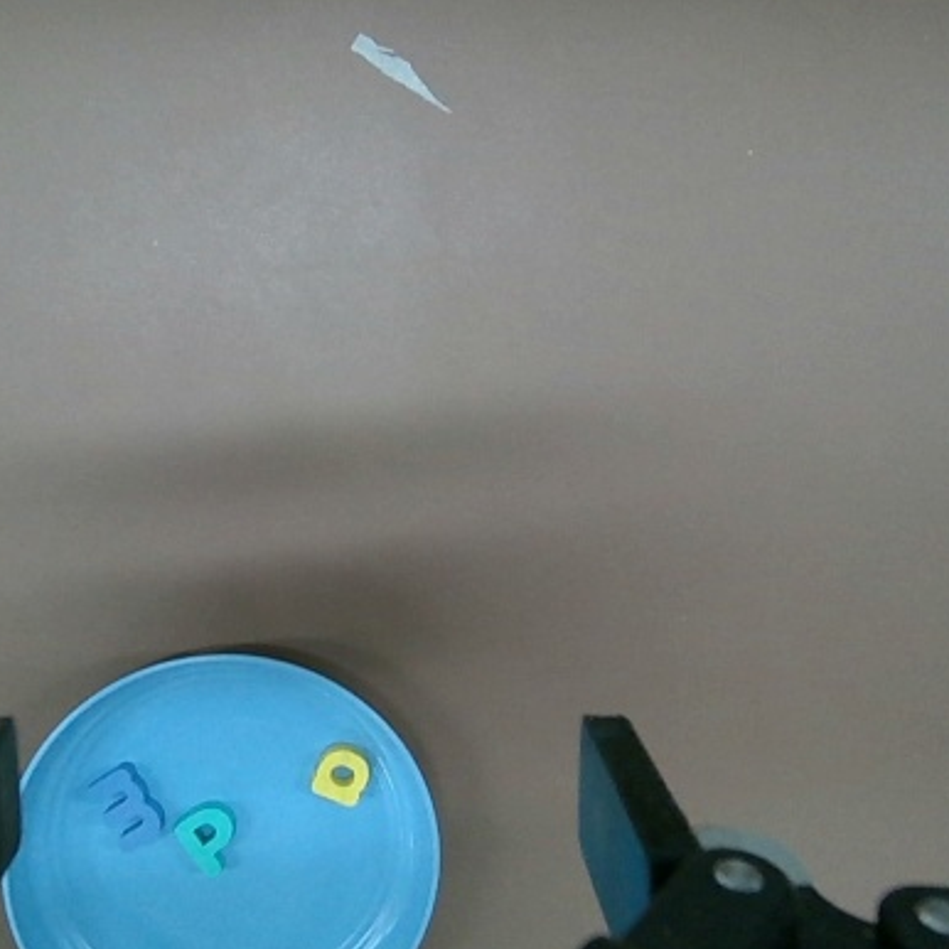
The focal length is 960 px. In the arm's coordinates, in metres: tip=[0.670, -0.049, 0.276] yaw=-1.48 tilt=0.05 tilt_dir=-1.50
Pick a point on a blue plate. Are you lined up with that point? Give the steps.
Blue plate: at (323, 876)
Spot straight below the gripper: (308, 456)
Gap right in the image ≈ 0.003 m
Gap up in the image ≈ -0.201 m
Image right, in the arm's axes = (cos(yaw), sin(yaw)) = (cos(-1.48), sin(-1.48)) = (0.091, -0.996)
Image up, in the arm's axes = (-sin(yaw), cos(yaw)) = (0.996, 0.091)
Move = gap right · image right + gap up · image up = 0.003 · (0.091, -0.996) + (-0.201) · (0.996, 0.091) = (-0.200, -0.021) m
Goal = tip + move = (0.670, -0.049) + (-0.200, -0.021) = (0.470, -0.070) m
Distance to move = √((-0.200)² + (-0.021)²) = 0.201 m
Lined up (within 0.02 m)? 0.201 ≥ 0.02, so no
